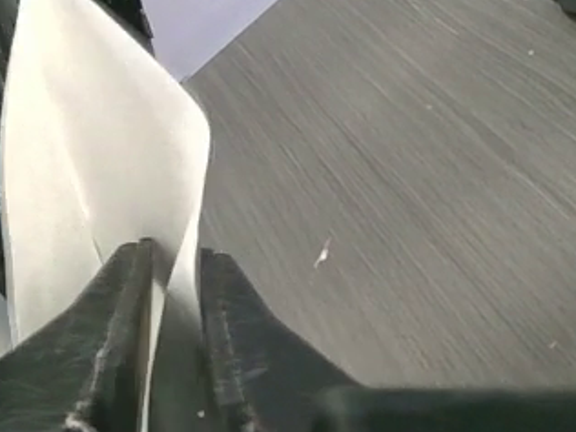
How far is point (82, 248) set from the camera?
14.8cm

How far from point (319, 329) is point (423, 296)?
0.231 ft

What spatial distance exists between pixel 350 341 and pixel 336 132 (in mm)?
183

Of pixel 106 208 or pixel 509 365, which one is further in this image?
pixel 509 365

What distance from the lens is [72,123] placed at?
5.60 inches

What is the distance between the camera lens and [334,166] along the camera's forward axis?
1.895 ft

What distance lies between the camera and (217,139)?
2.255 feet

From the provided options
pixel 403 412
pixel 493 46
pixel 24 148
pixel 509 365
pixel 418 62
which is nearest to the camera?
pixel 403 412

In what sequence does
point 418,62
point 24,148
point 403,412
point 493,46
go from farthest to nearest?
point 418,62 → point 493,46 → point 24,148 → point 403,412

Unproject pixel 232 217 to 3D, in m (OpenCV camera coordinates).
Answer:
(-0.045, 0.001, 0.613)

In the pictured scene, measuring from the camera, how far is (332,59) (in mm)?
656

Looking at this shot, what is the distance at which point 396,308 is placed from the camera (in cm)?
47.4

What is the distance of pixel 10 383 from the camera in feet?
0.259

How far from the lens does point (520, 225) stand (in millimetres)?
460

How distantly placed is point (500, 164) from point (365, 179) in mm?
95

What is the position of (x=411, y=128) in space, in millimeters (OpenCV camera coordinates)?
(82, -61, 554)

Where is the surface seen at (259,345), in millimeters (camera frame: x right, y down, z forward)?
(-4, 15, 95)

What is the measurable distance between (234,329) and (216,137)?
0.601 meters

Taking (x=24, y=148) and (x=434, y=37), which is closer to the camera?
(x=24, y=148)

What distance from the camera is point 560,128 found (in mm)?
481

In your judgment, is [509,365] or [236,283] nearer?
[236,283]

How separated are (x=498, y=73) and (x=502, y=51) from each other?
0.020 meters

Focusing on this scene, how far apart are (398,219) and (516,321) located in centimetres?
11.3
